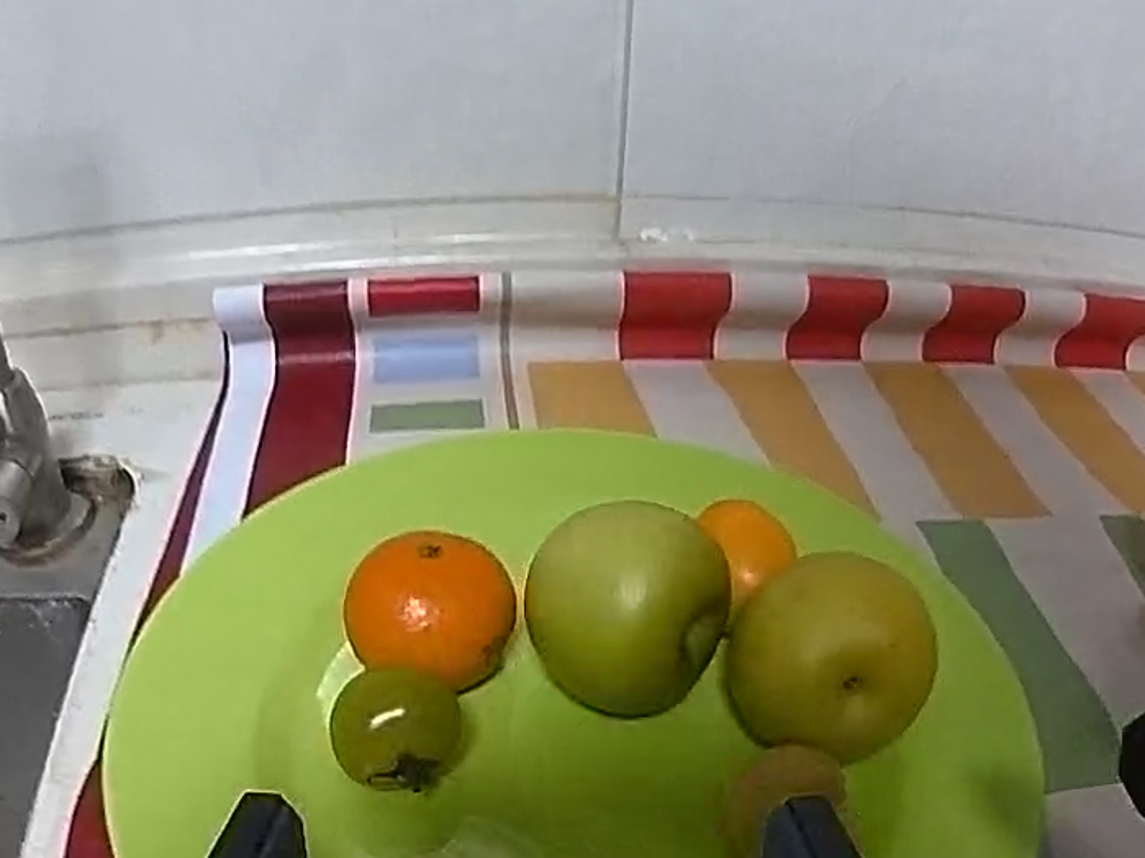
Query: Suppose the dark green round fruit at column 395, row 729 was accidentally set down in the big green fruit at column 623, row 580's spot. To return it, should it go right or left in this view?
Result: left
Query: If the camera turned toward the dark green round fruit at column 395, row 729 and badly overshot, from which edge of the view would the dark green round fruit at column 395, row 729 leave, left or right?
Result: right
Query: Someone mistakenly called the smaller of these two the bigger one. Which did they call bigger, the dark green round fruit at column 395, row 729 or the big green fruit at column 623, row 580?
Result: the dark green round fruit
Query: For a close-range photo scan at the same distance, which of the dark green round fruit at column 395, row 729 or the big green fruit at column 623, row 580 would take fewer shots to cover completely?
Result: the dark green round fruit
